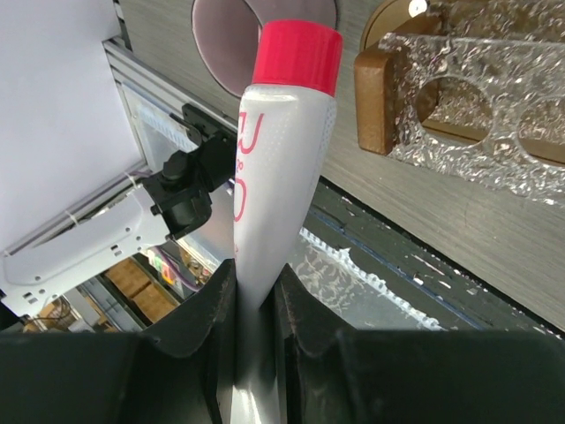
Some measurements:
**How far do you reckon the surface at (365, 56) is from the surface at (477, 299)?**
310mm

**Depth-wise, the surface at (319, 237) or the surface at (11, 198): which comes first?**
The surface at (319, 237)

**Check: the surface at (219, 227) nearer than 2000mm to camera?**
Yes

**Along the viewing direction, how far away is the surface at (477, 299)?**
406mm

**Which of the two, the surface at (495, 217) or the surface at (405, 349), is further from the camera?**
The surface at (495, 217)

**What's the distance to the surface at (365, 56) from the camera position?**
204mm

**If you measured straight from the surface at (495, 217) to the surface at (319, 237) with a ruler, what would you get?**
244mm

